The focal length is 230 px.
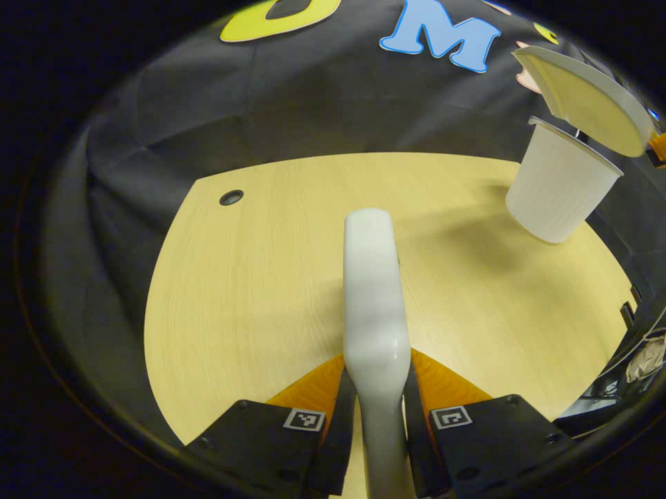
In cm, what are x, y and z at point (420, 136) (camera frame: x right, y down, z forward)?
(25.6, -40.6, 57.2)

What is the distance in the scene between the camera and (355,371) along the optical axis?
10.5cm

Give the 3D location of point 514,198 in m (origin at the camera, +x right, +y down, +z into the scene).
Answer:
(0.439, -0.150, 0.399)

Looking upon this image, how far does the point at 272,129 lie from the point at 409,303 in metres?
0.557

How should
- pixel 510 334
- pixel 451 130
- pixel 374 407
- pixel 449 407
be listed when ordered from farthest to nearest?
pixel 451 130, pixel 510 334, pixel 374 407, pixel 449 407

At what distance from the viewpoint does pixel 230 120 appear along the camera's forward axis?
1.418 ft

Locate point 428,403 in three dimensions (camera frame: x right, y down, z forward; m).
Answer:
(0.039, 0.081, 0.071)

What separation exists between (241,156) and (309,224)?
35.4 centimetres

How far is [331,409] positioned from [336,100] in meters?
0.633

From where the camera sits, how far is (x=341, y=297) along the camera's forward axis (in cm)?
29.5

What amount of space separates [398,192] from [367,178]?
90 mm

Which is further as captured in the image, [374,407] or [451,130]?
[451,130]

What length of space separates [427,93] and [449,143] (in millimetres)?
233

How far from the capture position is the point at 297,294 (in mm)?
301

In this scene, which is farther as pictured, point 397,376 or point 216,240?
point 216,240

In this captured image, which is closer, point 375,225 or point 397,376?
point 397,376

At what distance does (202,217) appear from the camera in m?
0.429

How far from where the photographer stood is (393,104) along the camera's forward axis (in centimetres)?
46.9

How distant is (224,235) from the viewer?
15.27 inches

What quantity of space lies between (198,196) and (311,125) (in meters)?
0.359

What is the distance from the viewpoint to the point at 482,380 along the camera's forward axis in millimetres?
188

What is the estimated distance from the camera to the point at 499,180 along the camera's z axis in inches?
21.11

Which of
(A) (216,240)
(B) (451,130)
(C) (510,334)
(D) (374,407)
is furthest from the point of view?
(B) (451,130)
